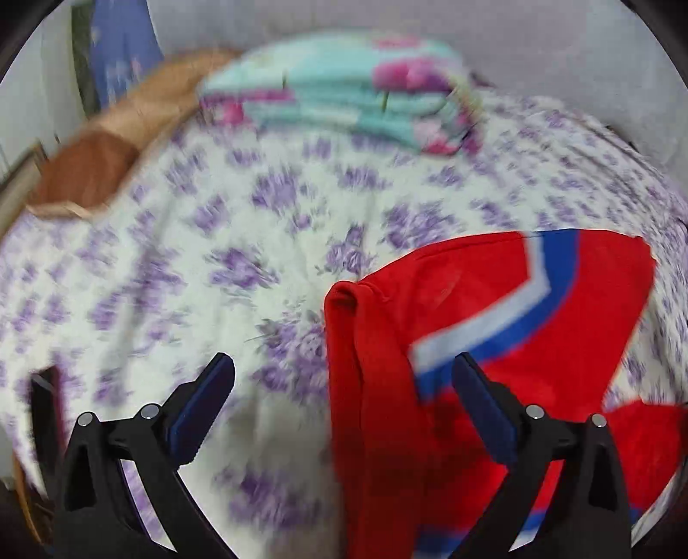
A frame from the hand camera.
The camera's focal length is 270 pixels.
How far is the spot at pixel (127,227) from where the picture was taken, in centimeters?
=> Approx. 21.8 centimeters.
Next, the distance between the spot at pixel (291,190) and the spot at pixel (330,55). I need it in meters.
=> Approx. 0.262 meters.
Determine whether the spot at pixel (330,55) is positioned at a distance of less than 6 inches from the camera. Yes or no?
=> No.
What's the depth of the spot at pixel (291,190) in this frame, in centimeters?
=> Approx. 24.9 centimeters.
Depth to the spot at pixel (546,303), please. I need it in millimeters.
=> Approx. 190 millimeters.
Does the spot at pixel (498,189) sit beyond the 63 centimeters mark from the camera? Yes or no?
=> No.
